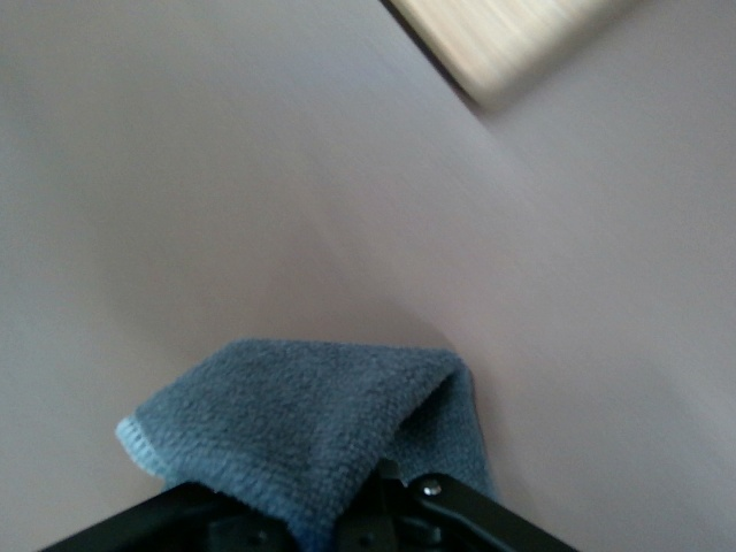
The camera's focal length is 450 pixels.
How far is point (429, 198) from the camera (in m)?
0.161
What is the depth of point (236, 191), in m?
0.184
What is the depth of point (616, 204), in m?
0.144
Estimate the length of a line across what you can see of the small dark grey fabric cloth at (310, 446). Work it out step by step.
Actual size ≈ 11.3 cm
Opposite edges: (118, 437), (485, 455)
Size in the image = √((485 - 118)² + (455 - 437)²) = 367 px
